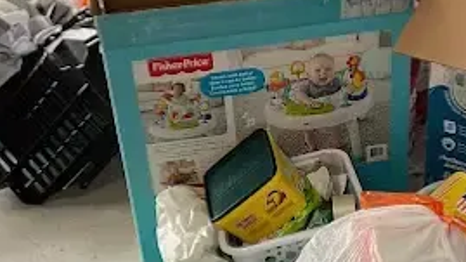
**Can you tell me which is farther away, the point at (416, 210) or the point at (44, 224)?**
the point at (44, 224)

**Find the real distance, not the image one, between the blue toy in box at (257, 65) and the point at (125, 252). Report lengths in metres. Roughly is fine.**
0.6 m

**If I'm looking through this camera, how far away is the blue toy in box at (257, 65) (metres)? Roughly is fine.**
2.8 m

**The point at (406, 219) closer than the point at (125, 252)? Yes or no?**
yes

